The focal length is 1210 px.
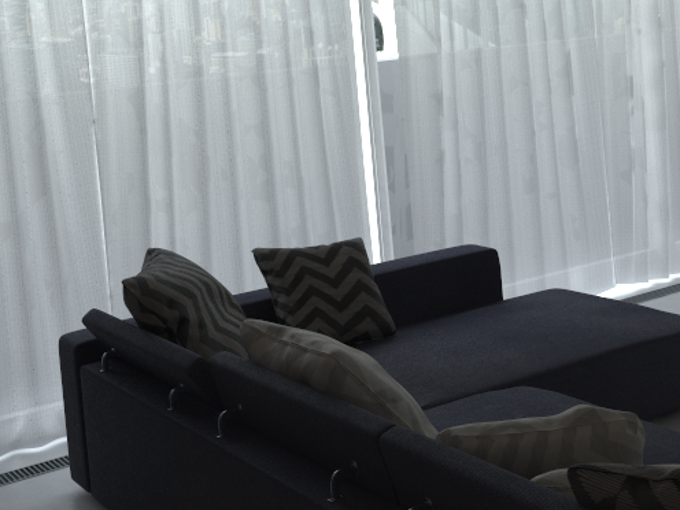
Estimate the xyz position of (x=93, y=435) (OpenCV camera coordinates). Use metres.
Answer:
(-0.72, 0.52, 3.85)

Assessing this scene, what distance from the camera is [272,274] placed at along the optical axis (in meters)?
4.17

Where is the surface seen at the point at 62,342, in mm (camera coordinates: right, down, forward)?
(-859, 260, 4010)

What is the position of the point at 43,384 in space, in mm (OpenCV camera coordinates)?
(-1034, 440, 4547)

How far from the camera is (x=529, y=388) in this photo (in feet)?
11.9

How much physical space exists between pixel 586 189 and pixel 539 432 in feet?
11.4

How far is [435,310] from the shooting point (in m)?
4.55

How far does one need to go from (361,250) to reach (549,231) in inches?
61.1

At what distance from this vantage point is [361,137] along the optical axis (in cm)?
506

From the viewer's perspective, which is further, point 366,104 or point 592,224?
point 592,224

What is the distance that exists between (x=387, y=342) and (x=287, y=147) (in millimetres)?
1095

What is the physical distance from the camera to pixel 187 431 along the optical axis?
3179mm

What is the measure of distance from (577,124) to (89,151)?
2.30m

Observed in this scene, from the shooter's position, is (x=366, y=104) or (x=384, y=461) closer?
(x=384, y=461)

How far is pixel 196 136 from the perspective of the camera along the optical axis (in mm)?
4674

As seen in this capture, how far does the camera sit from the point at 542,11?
5.38 m

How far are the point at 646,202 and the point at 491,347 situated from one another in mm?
2180

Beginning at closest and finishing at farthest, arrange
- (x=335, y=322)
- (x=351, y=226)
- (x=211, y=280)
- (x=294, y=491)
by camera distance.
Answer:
(x=294, y=491)
(x=211, y=280)
(x=335, y=322)
(x=351, y=226)

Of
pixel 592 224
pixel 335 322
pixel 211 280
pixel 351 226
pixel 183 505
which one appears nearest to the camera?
pixel 183 505

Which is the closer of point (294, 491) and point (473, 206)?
point (294, 491)

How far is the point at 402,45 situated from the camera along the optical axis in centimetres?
504

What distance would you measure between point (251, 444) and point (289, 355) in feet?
0.81

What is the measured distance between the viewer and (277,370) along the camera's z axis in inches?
116
